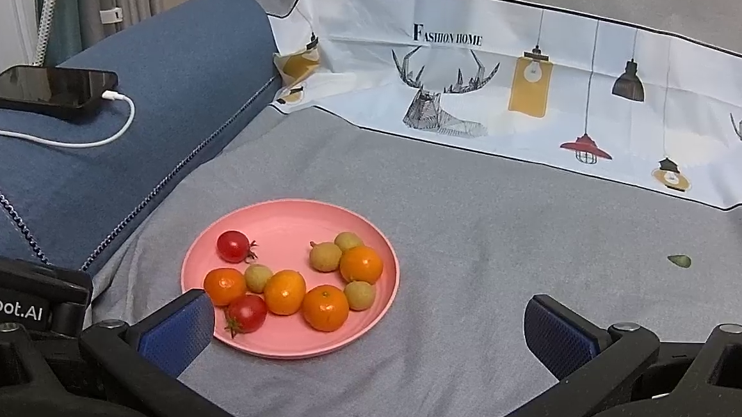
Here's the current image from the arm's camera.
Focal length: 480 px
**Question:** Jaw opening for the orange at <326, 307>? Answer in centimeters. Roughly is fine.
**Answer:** Best guess: 4 cm.

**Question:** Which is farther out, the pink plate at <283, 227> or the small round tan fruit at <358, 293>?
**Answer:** The pink plate is the more distant one.

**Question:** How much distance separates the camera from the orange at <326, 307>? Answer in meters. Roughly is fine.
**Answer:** Approximately 0.38 m.

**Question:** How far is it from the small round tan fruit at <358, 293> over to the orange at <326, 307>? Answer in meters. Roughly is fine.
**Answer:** About 0.04 m, straight-line.

